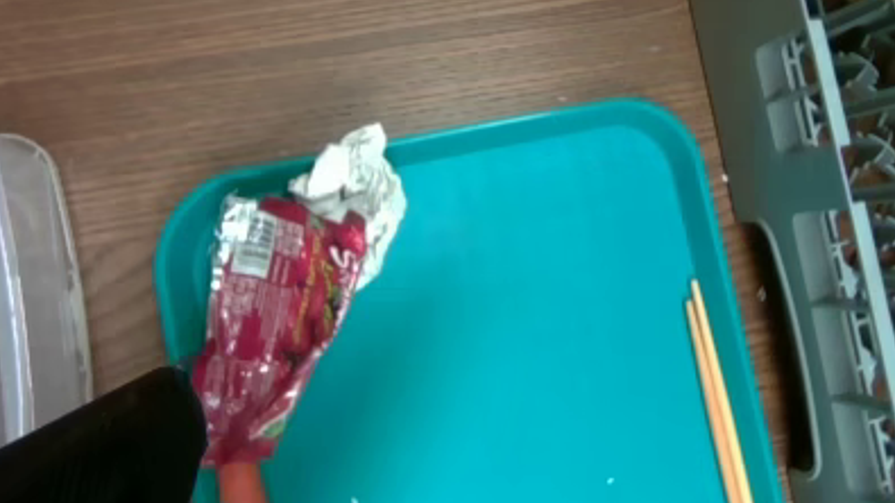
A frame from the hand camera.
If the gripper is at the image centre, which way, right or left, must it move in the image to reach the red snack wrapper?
Left
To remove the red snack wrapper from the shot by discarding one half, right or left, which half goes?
Left
